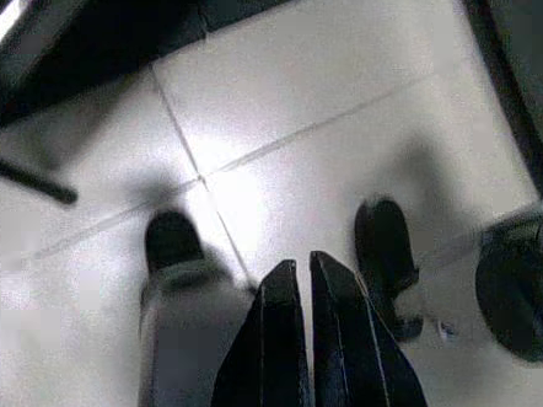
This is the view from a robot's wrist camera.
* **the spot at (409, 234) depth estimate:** 673mm.
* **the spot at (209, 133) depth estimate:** 623mm.
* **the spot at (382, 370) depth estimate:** 77mm.
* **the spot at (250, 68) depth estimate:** 631mm.
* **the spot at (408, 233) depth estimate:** 661mm.
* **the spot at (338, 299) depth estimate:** 90mm.
